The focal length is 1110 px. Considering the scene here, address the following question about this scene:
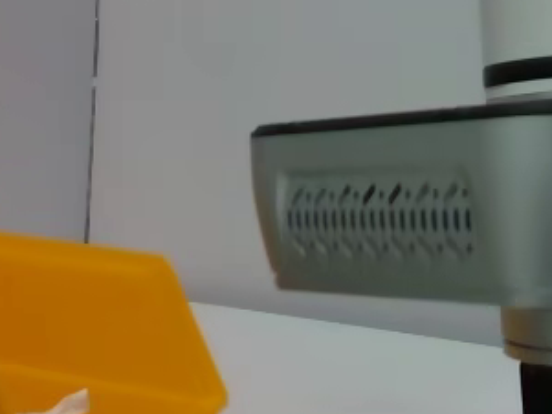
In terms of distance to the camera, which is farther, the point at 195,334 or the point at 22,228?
the point at 22,228

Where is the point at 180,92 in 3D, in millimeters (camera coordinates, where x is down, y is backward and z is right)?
(-92, -900, -76)

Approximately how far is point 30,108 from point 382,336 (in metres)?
0.309

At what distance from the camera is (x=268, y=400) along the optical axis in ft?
2.247

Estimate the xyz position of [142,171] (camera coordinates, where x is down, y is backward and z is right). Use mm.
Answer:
(-29, -918, -107)

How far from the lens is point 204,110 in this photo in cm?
89.7

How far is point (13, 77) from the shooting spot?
823 millimetres

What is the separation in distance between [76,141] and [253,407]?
0.330m

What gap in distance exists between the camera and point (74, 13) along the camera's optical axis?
89.3 centimetres

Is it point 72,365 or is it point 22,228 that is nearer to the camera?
point 72,365

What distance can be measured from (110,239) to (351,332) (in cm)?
22.4

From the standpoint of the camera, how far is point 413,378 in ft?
2.407

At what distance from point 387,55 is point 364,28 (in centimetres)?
2.8

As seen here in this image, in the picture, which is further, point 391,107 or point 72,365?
point 391,107

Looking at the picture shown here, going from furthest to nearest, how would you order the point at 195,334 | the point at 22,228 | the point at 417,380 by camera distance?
the point at 22,228 > the point at 417,380 > the point at 195,334

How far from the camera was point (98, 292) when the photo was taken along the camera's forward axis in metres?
0.527

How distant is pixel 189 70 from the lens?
0.895 meters

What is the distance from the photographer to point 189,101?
89.9 centimetres

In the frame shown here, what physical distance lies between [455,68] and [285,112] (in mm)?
139

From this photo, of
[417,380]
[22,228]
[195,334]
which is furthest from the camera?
[22,228]

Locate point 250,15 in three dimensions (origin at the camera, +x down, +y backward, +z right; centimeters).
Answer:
(-15.1, -87.5, -2.1)

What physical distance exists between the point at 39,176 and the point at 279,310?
0.210m

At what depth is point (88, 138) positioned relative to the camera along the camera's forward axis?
927 millimetres
